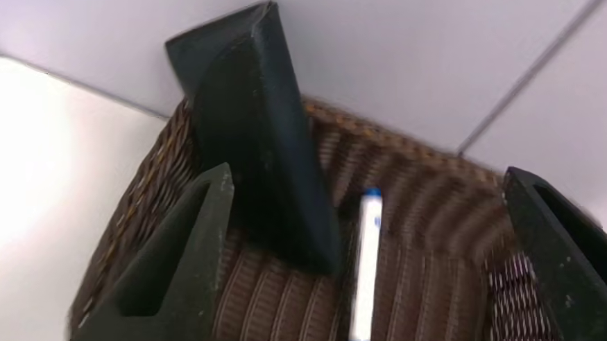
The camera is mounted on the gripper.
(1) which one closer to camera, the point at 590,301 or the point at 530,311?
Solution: The point at 590,301.
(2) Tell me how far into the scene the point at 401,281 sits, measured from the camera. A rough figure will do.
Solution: 36 cm.
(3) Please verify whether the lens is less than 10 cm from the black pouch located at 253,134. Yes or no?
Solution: No.
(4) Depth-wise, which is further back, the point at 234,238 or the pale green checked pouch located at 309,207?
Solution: I don't see the pale green checked pouch anywhere in the frame.
